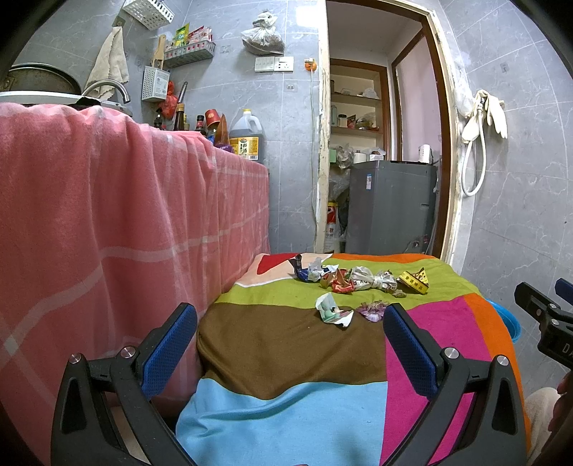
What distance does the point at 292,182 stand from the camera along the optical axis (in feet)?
2.895

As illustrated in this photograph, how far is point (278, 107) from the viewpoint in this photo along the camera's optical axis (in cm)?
79.7

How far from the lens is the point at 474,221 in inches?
33.00

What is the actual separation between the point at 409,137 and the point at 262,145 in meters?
1.508

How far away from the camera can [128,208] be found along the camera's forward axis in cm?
13.8

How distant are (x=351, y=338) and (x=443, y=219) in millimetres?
1066

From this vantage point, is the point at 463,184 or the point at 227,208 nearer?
the point at 227,208

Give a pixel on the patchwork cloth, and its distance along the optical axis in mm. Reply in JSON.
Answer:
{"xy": [287, 344], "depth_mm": 243}

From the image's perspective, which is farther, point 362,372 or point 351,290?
point 351,290

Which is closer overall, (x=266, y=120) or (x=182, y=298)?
(x=182, y=298)

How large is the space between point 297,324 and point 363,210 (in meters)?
1.265

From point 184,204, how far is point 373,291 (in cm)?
32.9

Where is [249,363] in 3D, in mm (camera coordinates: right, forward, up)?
(-42, 214, -135)

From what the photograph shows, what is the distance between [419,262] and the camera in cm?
48.4

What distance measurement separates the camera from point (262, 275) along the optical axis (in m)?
0.416

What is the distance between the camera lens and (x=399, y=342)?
86 millimetres

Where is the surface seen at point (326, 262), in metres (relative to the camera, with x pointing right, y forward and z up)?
(0.087, 0.492, -0.049)

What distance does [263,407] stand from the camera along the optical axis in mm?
151
